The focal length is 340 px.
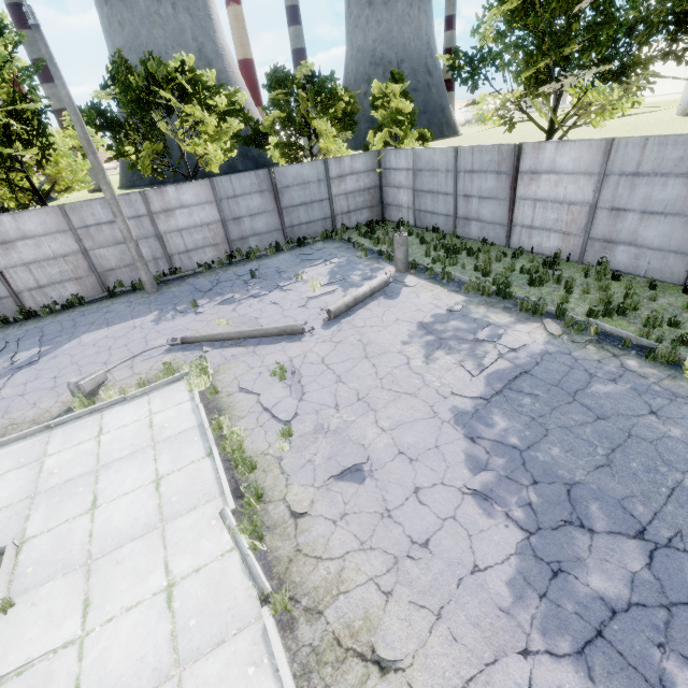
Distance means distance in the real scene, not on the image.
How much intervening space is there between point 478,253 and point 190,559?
42.3 ft

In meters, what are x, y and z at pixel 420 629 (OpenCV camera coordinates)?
(0.86, 3.20, 3.86)

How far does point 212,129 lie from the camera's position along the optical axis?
19.0 m

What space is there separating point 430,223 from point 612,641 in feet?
54.6

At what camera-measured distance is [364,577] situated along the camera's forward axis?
14.3 feet

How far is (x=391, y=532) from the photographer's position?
4.81 m

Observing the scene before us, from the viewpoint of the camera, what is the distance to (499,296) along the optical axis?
1048 cm

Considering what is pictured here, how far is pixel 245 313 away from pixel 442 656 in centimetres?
1013

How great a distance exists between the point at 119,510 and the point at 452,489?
5.37 metres

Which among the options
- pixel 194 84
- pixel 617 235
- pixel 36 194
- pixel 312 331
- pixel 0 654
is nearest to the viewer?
pixel 0 654

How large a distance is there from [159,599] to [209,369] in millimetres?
5162

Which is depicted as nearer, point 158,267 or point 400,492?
point 400,492

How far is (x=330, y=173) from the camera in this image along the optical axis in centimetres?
1800

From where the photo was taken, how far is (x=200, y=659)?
386cm

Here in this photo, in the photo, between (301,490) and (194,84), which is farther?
(194,84)

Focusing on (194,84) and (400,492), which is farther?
(194,84)

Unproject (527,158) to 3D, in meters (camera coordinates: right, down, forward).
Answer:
(6.46, -6.53, 12.12)

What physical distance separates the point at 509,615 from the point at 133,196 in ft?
57.1

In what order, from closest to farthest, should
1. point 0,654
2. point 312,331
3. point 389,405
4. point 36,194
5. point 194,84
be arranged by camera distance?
point 0,654 < point 389,405 < point 312,331 < point 36,194 < point 194,84

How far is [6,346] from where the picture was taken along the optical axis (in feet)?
38.4

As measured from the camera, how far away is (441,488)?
208 inches

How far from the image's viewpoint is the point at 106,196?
41.0ft

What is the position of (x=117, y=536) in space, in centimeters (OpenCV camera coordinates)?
(-345, 294, 525)
